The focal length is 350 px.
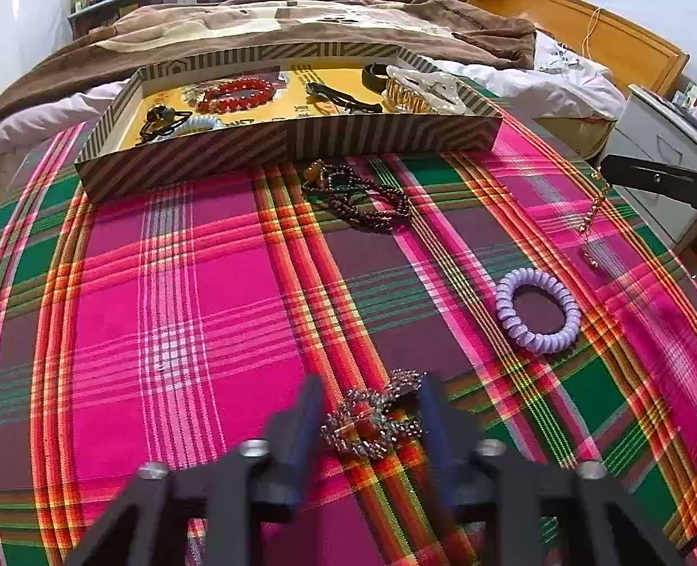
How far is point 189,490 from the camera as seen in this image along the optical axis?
0.064m

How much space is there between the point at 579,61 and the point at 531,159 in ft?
3.527

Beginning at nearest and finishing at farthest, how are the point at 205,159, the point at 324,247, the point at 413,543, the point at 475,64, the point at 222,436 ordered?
the point at 413,543 → the point at 222,436 → the point at 324,247 → the point at 205,159 → the point at 475,64

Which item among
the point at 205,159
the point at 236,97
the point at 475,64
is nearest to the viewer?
the point at 205,159

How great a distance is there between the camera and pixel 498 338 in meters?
0.152

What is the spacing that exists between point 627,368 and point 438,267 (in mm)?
128

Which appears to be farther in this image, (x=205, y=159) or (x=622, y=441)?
(x=205, y=159)

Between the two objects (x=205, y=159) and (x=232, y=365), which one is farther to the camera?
(x=205, y=159)

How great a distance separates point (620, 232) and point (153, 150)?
35.9cm

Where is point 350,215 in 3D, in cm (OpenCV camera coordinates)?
(0.1, -3.8, 19.3)

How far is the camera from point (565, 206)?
0.234 metres

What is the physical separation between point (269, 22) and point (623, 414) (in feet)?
3.811

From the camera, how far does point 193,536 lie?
0.290ft

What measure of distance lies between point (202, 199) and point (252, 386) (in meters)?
0.127

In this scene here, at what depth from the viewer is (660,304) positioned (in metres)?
0.178

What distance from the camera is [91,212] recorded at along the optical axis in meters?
0.186

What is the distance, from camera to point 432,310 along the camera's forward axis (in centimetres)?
15.9

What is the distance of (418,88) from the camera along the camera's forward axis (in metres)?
0.254

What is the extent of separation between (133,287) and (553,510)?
0.630ft

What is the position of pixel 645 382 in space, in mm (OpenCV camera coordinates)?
(170, 57, 137)

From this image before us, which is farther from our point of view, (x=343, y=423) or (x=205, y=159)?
(x=205, y=159)

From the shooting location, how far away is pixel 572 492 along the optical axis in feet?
0.186

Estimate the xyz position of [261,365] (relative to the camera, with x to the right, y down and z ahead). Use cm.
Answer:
(-3.6, 3.3, 13.5)
